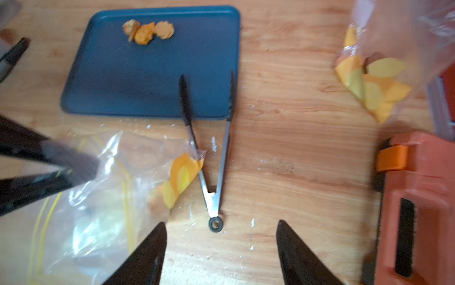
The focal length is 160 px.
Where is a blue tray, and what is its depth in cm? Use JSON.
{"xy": [123, 81], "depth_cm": 35.2}
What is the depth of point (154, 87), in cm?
34.0
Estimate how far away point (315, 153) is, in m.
0.279
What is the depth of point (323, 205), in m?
0.256
